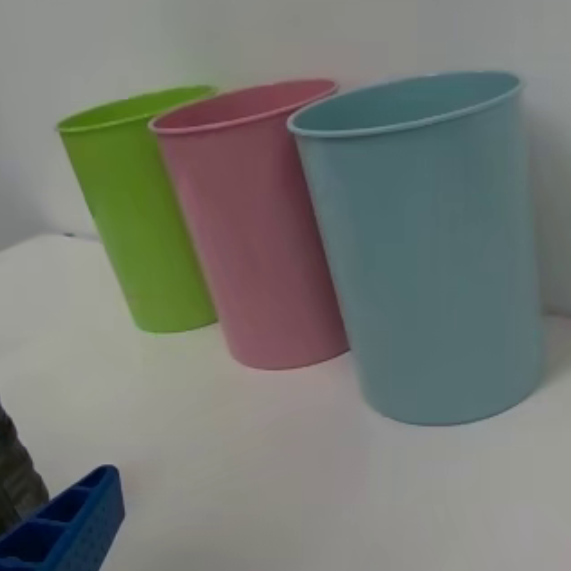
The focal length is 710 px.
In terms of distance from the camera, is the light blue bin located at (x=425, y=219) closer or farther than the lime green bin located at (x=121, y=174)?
closer
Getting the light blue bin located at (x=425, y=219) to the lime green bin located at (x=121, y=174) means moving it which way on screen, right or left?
left
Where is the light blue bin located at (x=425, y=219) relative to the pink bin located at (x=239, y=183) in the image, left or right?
right
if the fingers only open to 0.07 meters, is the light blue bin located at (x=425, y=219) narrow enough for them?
No.
